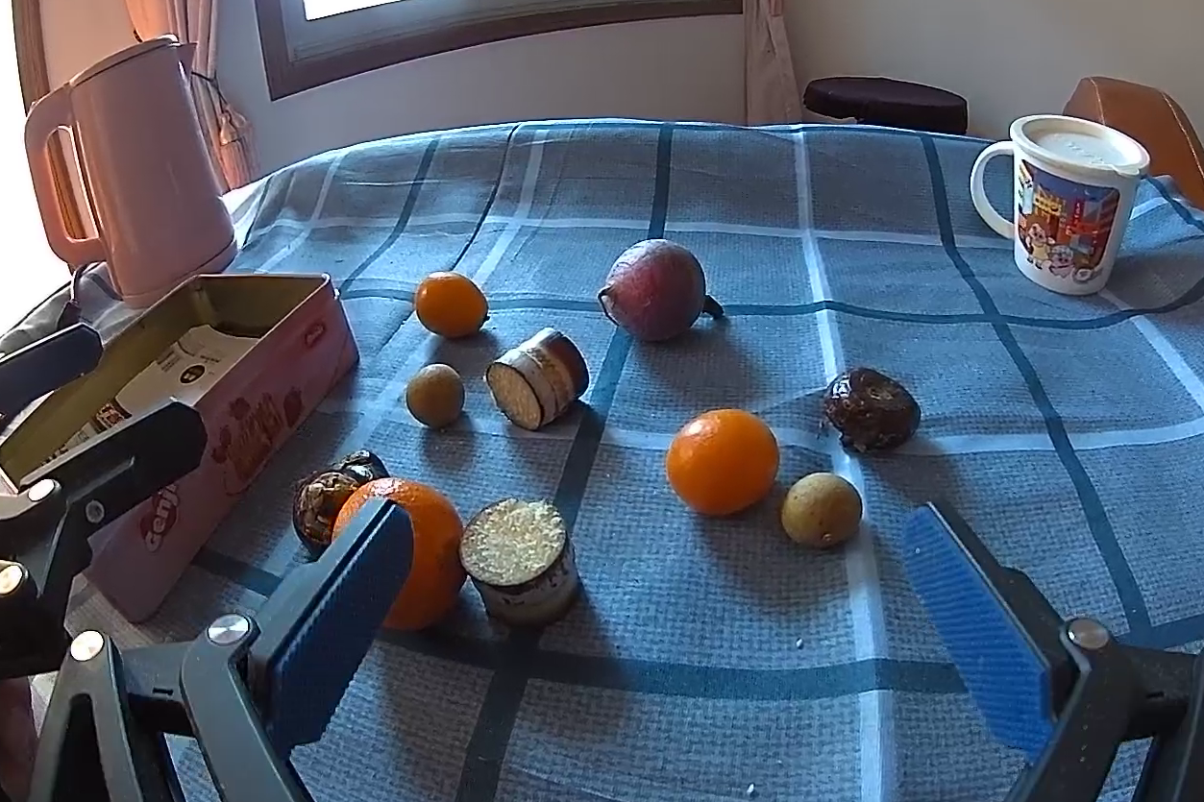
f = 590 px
Which would you need a smaller bag to carry, the dark wrinkled fruit @ (x=872, y=410) or the printed mug?
The dark wrinkled fruit
Suppose a leash fixed at the camera lets a toy go as far as the pink kettle at most. Could the toy get to the dark wrinkled fruit @ (x=872, y=410)?
Yes
So that the arms' paths don't cross, which object should the right-hand arm in the image handle, the pink kettle or the printed mug?
The printed mug
Towing the dark wrinkled fruit @ (x=872, y=410) and the pink kettle away from the lens together, is the dark wrinkled fruit @ (x=872, y=410) the trailing one?
Yes
To put the printed mug at the image centre by sliding the object itself, should it move right or left?
Left
Going sideways from the right border of the picture to the purple round fruit @ (x=652, y=293), would the path cross the pink kettle's horizontal position?
No
